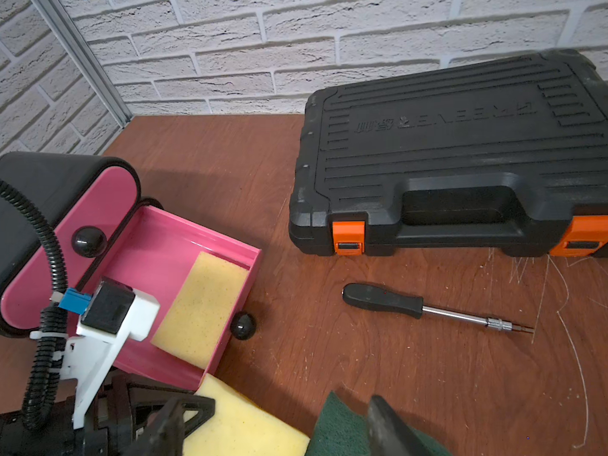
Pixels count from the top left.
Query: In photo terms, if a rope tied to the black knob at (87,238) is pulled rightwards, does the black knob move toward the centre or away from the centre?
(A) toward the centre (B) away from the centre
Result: (A)
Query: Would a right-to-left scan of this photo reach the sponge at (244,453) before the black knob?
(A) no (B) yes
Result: (B)
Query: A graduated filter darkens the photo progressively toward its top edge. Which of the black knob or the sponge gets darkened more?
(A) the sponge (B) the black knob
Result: (B)
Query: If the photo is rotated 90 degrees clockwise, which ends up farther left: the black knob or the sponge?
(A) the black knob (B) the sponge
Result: (B)
